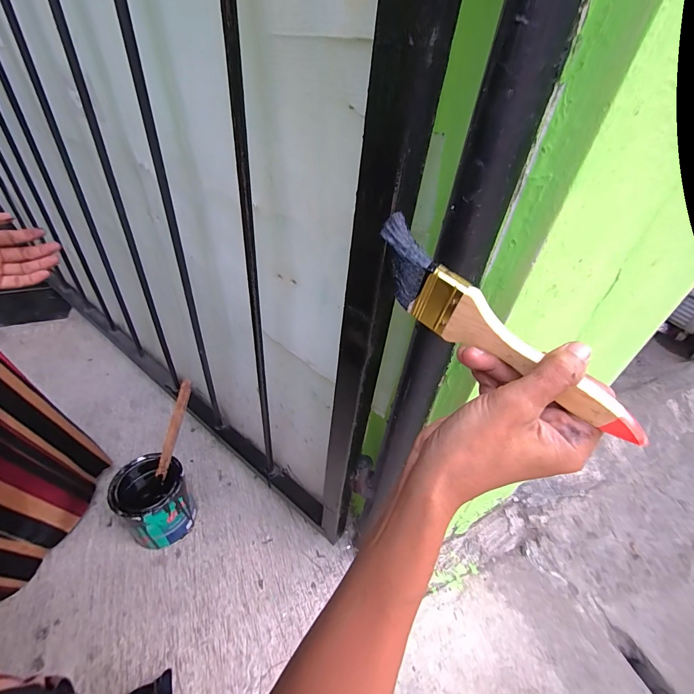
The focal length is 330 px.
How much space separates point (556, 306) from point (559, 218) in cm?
8.4

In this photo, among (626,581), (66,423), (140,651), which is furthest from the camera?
(626,581)

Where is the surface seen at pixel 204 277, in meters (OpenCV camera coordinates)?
(-0.230, -0.113, 0.537)

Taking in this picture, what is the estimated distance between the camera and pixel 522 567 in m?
0.61

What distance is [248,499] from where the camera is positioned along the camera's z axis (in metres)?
0.65

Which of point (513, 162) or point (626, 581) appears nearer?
point (513, 162)

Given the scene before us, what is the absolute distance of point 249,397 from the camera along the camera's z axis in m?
0.63

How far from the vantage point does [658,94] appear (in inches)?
6.75

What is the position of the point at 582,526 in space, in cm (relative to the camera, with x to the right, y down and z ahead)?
(45.3, 34.7, 64.0)

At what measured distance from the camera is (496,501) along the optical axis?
22.54 inches

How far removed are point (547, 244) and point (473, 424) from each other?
125 millimetres

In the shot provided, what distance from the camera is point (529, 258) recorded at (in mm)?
219

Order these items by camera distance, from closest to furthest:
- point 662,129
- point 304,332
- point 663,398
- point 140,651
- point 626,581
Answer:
point 662,129
point 304,332
point 140,651
point 626,581
point 663,398

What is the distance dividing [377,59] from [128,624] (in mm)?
735

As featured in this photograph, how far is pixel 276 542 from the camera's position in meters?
0.60

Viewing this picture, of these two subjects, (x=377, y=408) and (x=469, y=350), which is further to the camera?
(x=377, y=408)

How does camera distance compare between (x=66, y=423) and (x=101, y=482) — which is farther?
(x=101, y=482)

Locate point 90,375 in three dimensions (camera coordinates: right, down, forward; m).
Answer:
(-0.660, 0.073, 0.853)

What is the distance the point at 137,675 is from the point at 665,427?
1.12 meters

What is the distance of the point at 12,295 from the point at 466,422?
148.0cm

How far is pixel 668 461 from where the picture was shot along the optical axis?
754 millimetres

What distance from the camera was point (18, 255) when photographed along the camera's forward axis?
1.389 feet

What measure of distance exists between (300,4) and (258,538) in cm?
69.8
